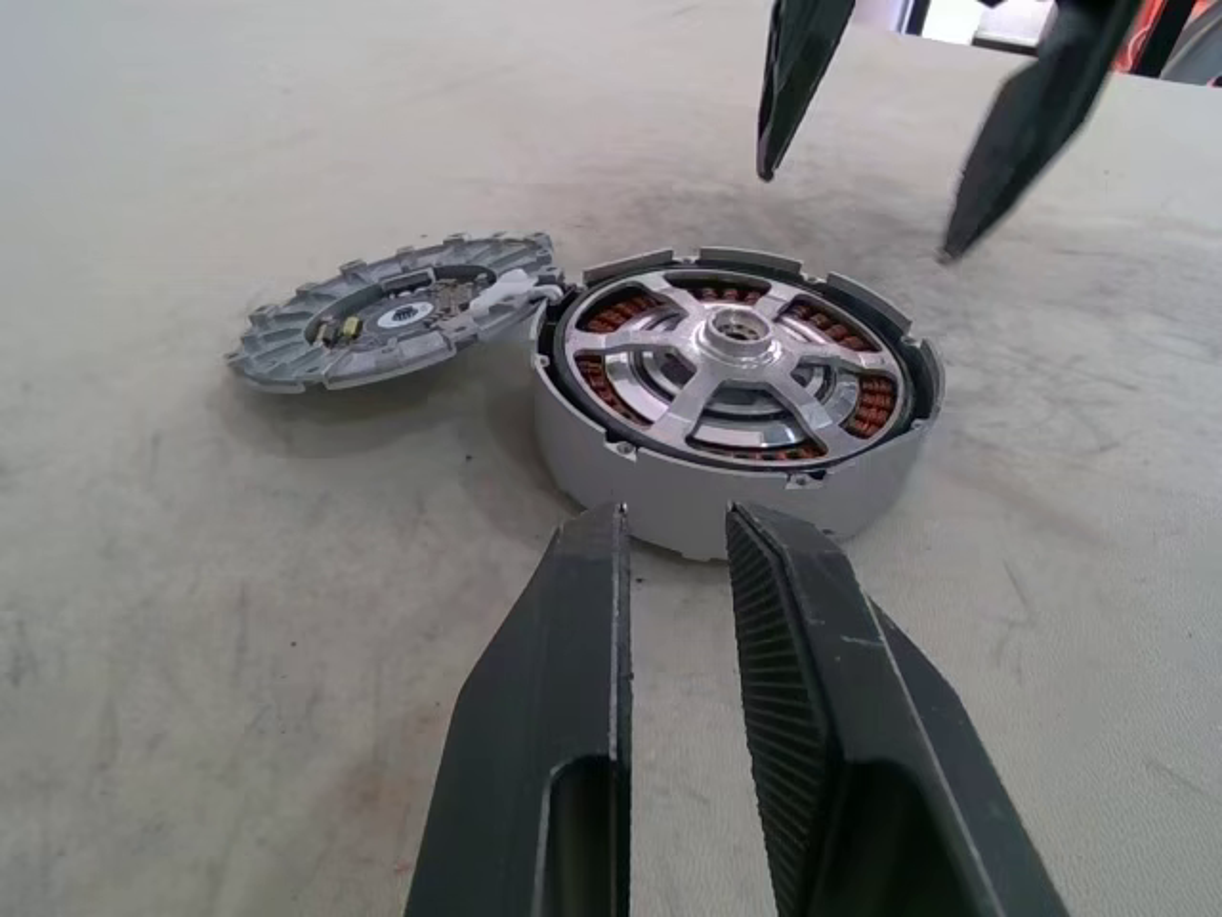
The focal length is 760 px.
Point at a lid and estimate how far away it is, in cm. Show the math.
Location: (392, 331)
Endpoints: (227, 362), (560, 267)
Span in the image = √((560 − 227)² + (362 − 267)²) = 346 px
Actual span ≈ 8.6 cm
Depth = focal length × actual span ÷ span in the image = 760 × 8.6 ÷ 346 = 18.9 cm
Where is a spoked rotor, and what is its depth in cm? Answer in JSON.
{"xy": [736, 365], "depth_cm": 16.7}
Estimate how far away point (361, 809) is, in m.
0.113
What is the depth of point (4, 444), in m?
0.171
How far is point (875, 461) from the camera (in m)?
0.150
